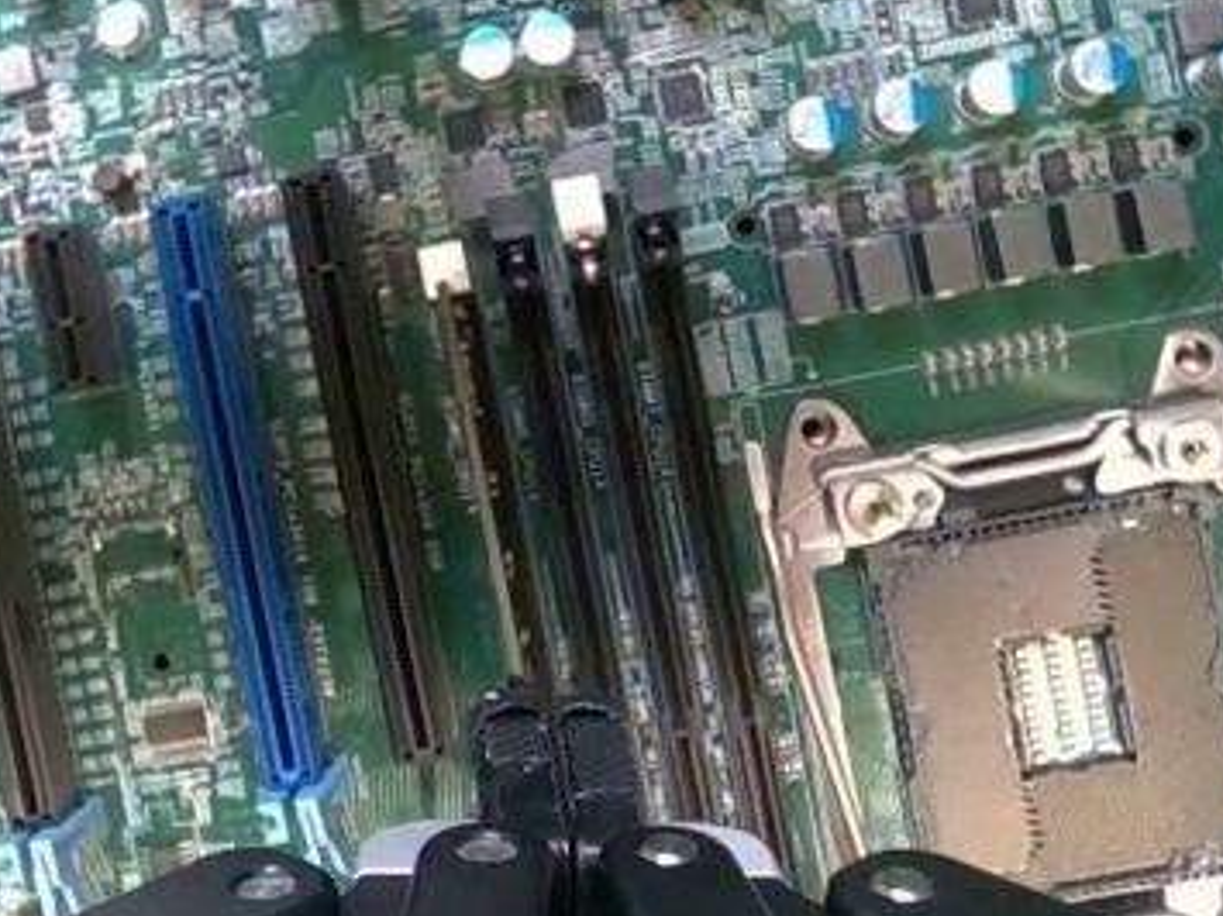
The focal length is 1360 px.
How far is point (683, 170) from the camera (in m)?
0.207
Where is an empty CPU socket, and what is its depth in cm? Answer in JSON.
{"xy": [1042, 669], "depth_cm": 20.3}
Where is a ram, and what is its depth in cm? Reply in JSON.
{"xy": [490, 476], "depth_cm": 20.7}
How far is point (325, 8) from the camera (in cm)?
21.2
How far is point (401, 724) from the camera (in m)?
0.201
